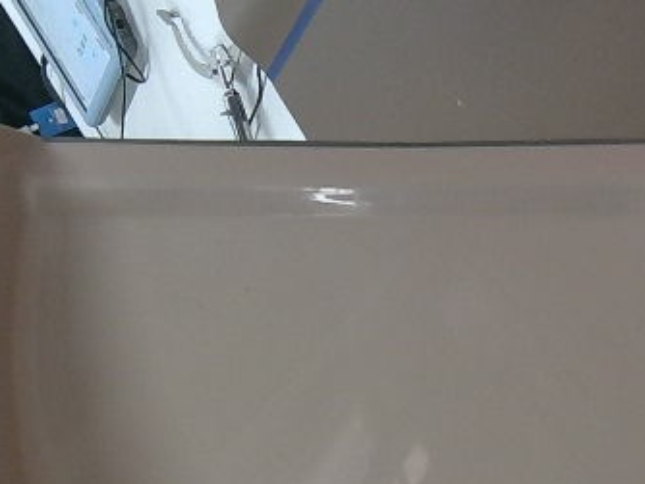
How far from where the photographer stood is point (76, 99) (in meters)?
1.344

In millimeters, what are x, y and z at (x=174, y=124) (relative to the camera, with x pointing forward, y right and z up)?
(1193, -189, 150)

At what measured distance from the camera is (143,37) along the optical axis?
116.3cm

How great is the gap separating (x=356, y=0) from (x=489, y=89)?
0.432 ft

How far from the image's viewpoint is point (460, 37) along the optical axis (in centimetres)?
59.0

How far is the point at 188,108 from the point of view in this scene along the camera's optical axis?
114.6 centimetres

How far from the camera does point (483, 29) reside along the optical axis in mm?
570

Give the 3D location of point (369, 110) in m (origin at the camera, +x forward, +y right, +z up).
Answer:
(0.695, 0.036, 0.099)

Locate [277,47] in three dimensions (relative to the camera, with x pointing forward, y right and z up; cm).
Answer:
(76.0, -3.6, 15.9)

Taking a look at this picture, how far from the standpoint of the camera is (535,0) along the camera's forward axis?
0.529 metres

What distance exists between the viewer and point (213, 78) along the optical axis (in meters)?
1.059

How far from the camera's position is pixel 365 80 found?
0.683m

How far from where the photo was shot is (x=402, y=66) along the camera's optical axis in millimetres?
646
